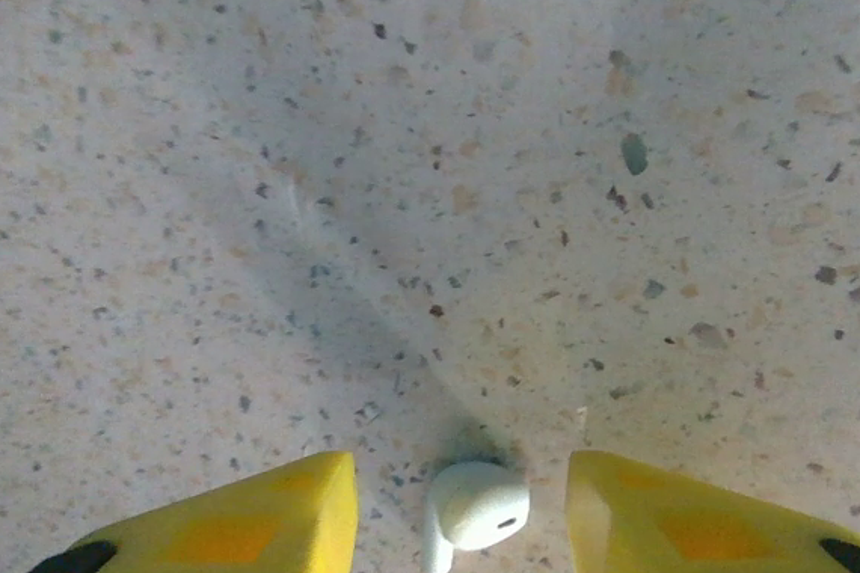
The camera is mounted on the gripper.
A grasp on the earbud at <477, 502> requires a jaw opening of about 14 millimeters.
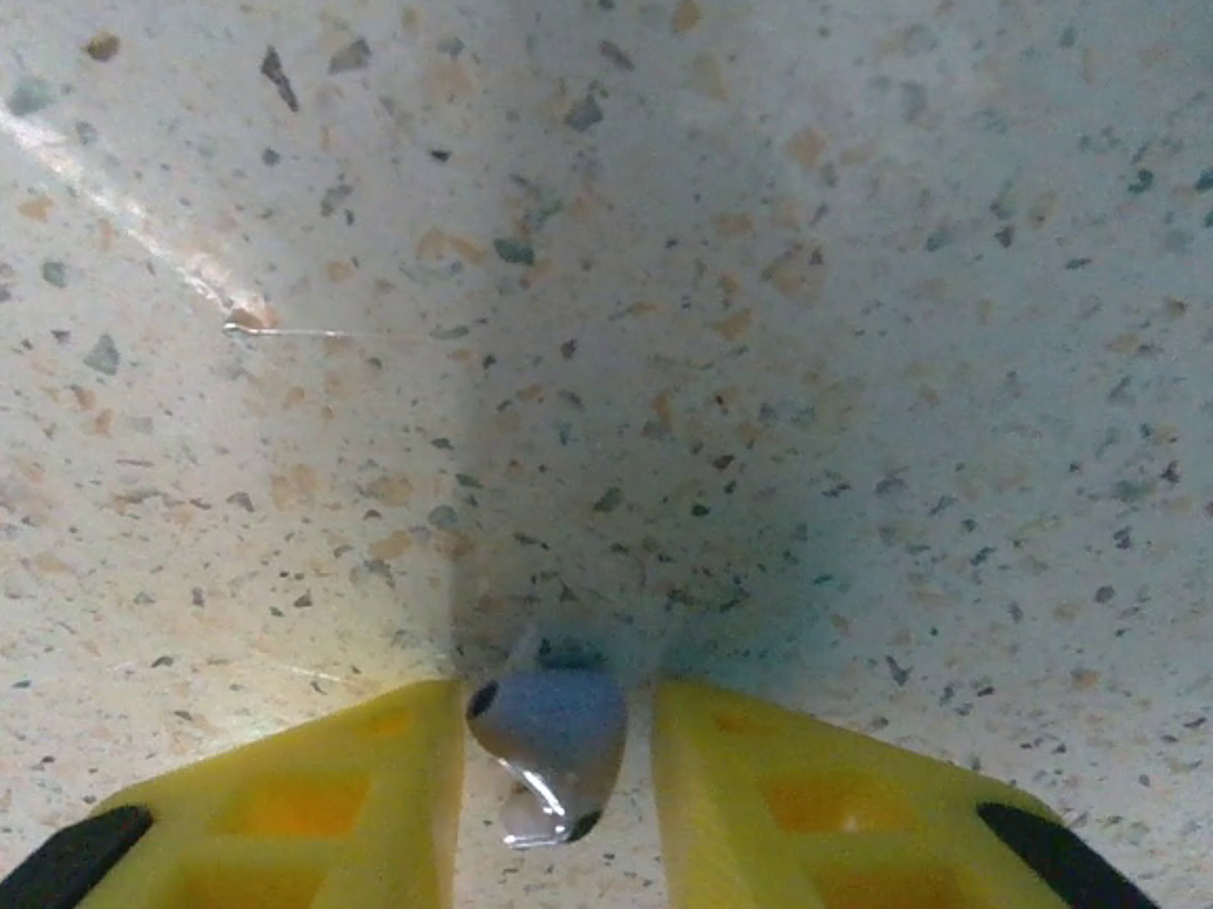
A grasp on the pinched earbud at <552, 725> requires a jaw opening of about 13 millimeters.
